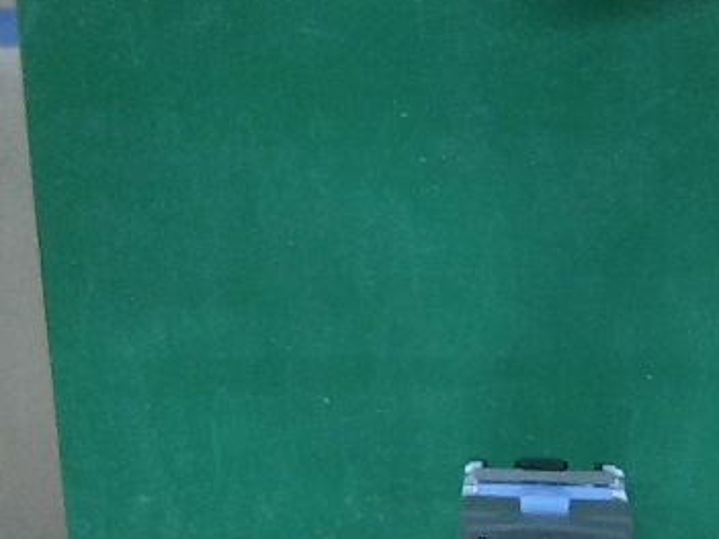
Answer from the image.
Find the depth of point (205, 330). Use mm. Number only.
201
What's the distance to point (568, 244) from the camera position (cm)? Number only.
19.3
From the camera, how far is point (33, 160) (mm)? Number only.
198
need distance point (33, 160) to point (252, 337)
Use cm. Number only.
5.5
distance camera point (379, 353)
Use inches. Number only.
7.8
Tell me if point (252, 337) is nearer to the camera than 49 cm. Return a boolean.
True
